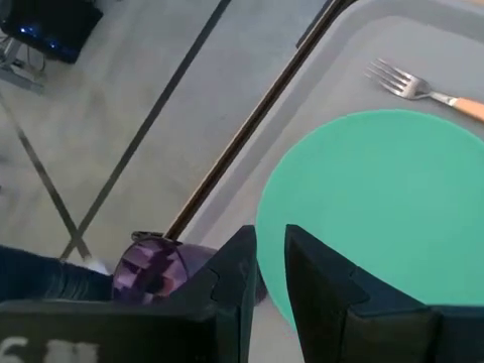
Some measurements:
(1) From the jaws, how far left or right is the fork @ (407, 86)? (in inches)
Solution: 6.7 in to the right
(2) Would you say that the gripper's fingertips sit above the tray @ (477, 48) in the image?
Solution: no
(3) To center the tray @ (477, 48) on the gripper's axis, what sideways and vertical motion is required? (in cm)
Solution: 22.5 cm to the right and 7.3 cm up
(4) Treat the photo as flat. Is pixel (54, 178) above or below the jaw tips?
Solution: above
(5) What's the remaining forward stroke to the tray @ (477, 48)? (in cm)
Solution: 24.7 cm
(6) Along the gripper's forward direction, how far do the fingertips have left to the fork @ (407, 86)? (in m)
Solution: 0.262 m
